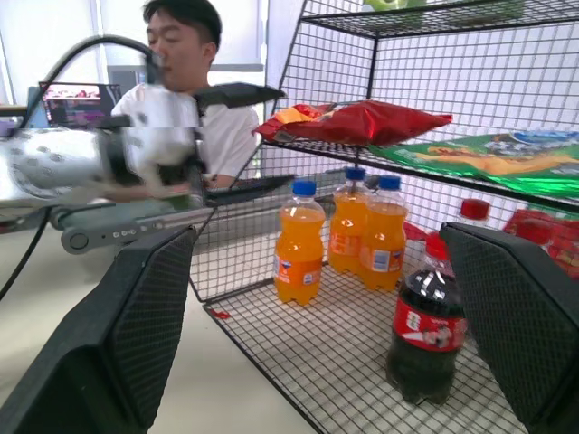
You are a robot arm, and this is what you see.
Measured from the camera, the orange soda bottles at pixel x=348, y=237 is 517 millimetres away.
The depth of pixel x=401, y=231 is 476 millimetres.
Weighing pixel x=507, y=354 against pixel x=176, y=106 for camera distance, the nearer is pixel x=507, y=354.
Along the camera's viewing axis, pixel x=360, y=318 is 437 millimetres out.
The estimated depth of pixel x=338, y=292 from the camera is 491 millimetres.
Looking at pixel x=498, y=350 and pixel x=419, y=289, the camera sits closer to pixel x=498, y=350.
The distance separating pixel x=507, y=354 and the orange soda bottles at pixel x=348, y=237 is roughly 447 millimetres.
